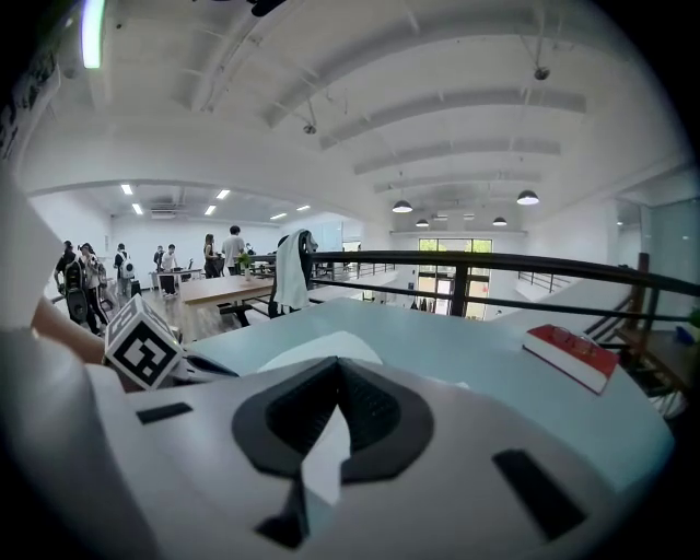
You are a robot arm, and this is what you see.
closer to camera: the point at x=321, y=141 or the point at x=322, y=172?
The point at x=321, y=141, by the look of it.
Looking at this photo, what's the depth of the point at x=458, y=203, in meters? Roughly is fine.
Its depth is about 4.9 metres.
The point at x=322, y=172 and the point at x=459, y=153: distance, in meters? Roughly is fine.
I'd say 3.4 metres.
How much distance separates the camera from the point at x=459, y=153, in meters? Roughly is fine.
Roughly 2.9 metres from the viewpoint.
What's the z-distance of the point at x=266, y=181 from the camera, in meters? Roughly is fine.
That's 2.6 metres.
